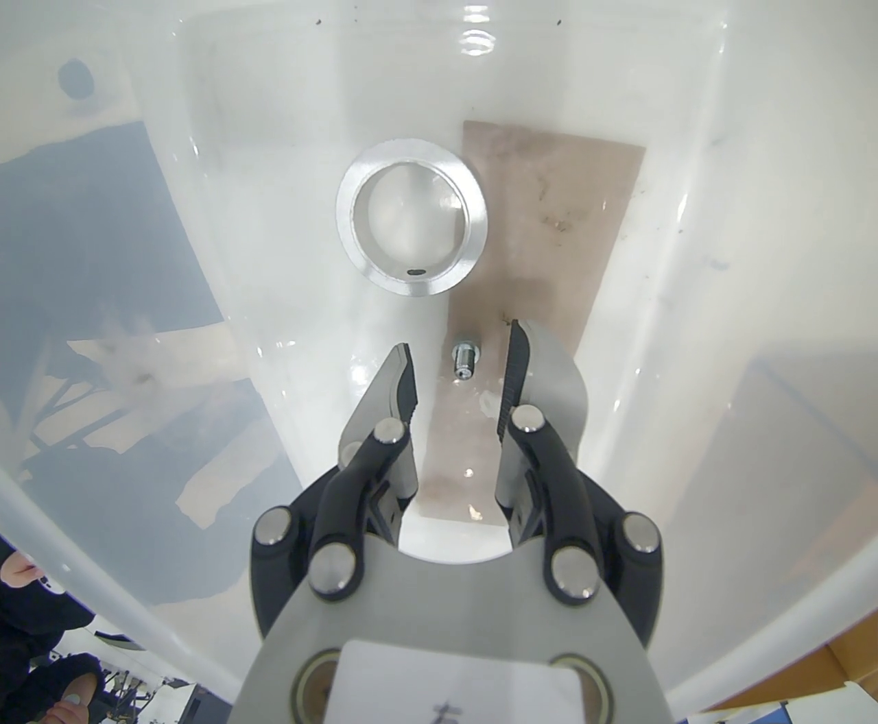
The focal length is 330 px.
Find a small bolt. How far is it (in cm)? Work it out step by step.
Position in the image: (466, 360)
Edge pixels: (466, 340), (466, 380)
Span in pixels = 380 - 340 = 40 px
Physical span ≈ 1.7 cm
Distance = focal length * physical span / span in pixels = 330 * 1.7 / 40 = 14.0 cm
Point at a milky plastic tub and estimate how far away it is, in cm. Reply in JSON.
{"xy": [687, 204], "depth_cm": 11.3}
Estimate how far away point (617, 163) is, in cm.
10.8
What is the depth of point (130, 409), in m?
0.094
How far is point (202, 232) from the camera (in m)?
0.121
